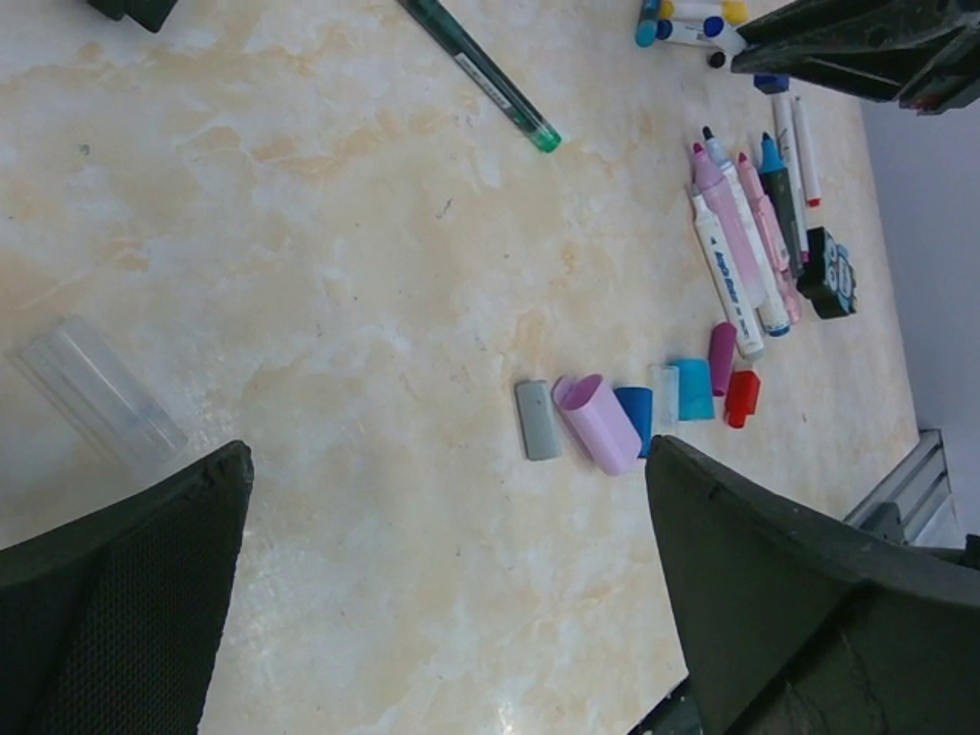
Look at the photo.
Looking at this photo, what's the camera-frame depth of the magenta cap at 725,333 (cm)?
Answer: About 37.0 centimeters
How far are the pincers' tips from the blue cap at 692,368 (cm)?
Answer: About 22.1 centimeters
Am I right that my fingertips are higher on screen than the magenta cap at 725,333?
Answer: No
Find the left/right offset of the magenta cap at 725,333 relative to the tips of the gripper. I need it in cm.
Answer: 15.2 centimeters right
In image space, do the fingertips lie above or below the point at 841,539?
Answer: Above
